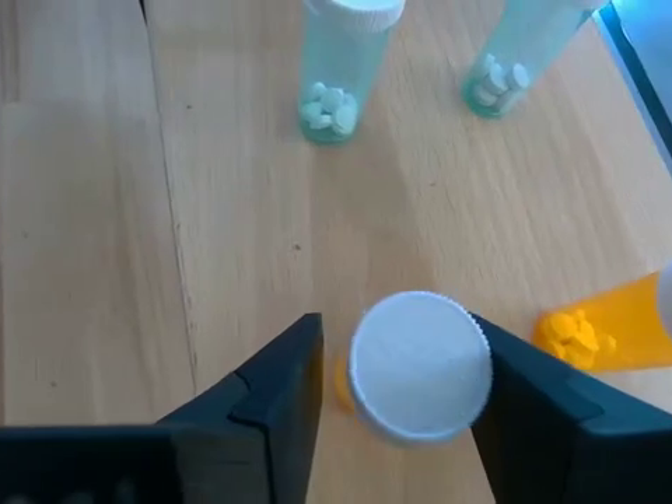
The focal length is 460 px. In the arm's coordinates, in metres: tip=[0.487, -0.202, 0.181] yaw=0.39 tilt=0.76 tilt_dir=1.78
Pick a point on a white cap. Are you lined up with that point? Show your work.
White cap: pixel (419, 356)
Spot straight below the gripper: (396, 329)
Error right in the image ≈ -0.003 m
Error up in the image ≈ -0.011 m
Image right, in the arm's axes = (cos(yaw), sin(yaw)) = (cos(0.39), sin(0.39)) = (0.925, 0.380)
Image up, in the arm's axes = (-sin(yaw), cos(yaw)) = (-0.380, 0.925)
Move = error right · image right + error up · image up = -0.003 · (0.925, 0.380) + (-0.011) · (-0.380, 0.925) = (0.001, -0.011) m
Target = tip + move = (0.487, -0.202) + (0.001, -0.011) = (0.488, -0.213) m
Length of the move = √(0.001² + (-0.011)²) = 0.011 m
Lined up (within 0.02 m)? 0.011 < 0.02, so yes
